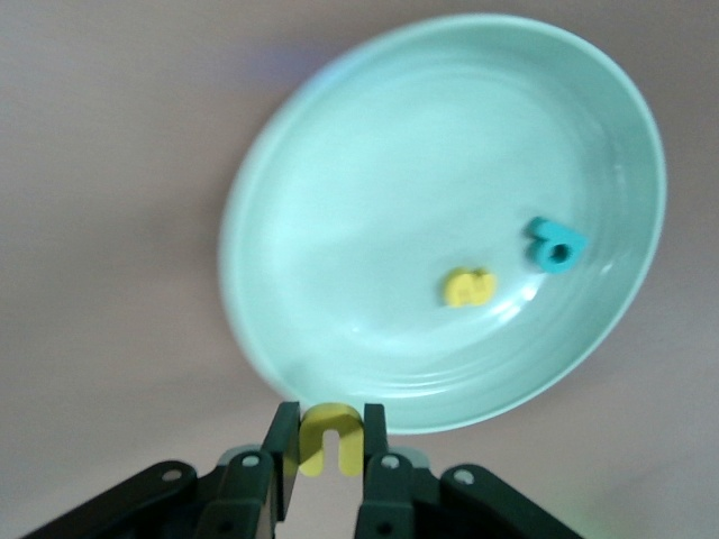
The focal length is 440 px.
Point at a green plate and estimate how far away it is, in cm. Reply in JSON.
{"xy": [394, 191], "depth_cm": 19.3}
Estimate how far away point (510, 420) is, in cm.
28.6
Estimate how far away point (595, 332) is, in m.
0.23
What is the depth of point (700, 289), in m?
0.26
